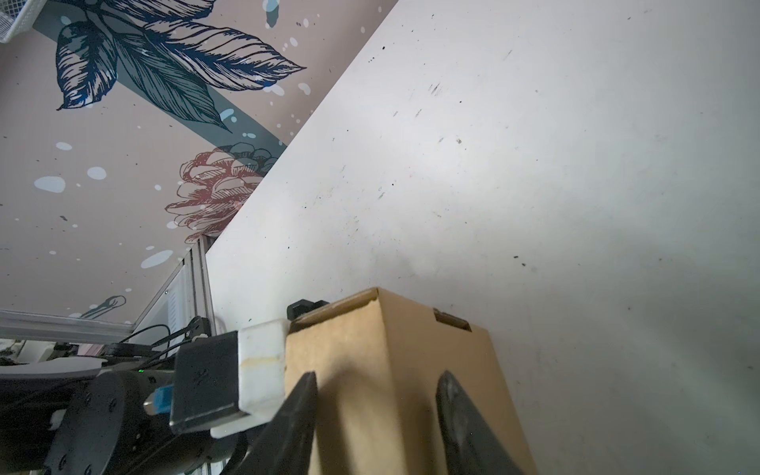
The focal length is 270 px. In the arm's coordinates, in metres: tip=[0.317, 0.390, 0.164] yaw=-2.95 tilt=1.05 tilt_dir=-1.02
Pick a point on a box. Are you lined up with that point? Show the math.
Box: at (378, 345)
Where the gripper would land if lowered straight down: (379, 386)
Offset right in the image ~ 0.003 m
Offset up in the image ~ 0.013 m
Image right, in the arm's axes = (cos(yaw), sin(yaw)) = (cos(-2.95), sin(-2.95)) = (-0.982, -0.190)
Image up, in the arm's axes = (-sin(yaw), cos(yaw)) = (0.190, -0.982)
Move = offset right * image right + offset up * image up = 0.003 * (-0.982, -0.190) + 0.013 * (0.190, -0.982) = (0.000, -0.013) m
Target = tip + move = (0.317, 0.390) + (0.000, -0.013) = (0.317, 0.377) m
Length of the move = sqrt(0.000**2 + (-0.013)**2) = 0.013 m
Lined up (within 0.02 m)? 0.013 < 0.02, so yes
